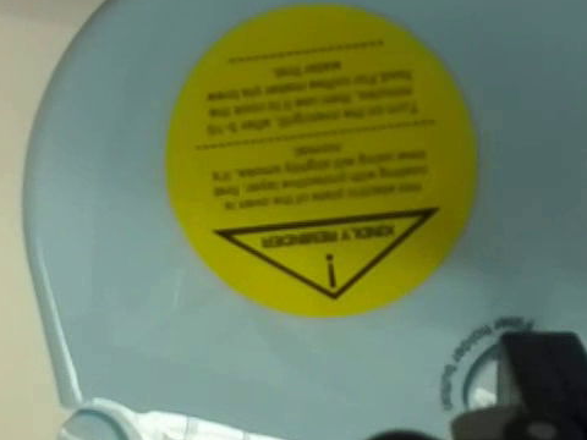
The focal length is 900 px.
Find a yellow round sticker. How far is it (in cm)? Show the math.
Position in the image: (323, 160)
Edge pixels: (320, 5), (320, 317)
Span in the image = 317 − 5 = 312 px
Real span ≈ 6.4 cm
Depth = focal length × real span / span in the image = 900 × 6.4 / 312 = 18.5 cm
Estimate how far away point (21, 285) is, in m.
0.417
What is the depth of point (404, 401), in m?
0.196
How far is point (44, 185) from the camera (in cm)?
19.0
